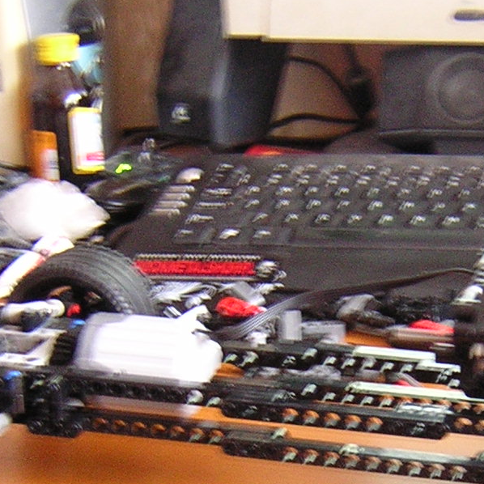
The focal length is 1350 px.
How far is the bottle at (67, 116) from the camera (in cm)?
101.3
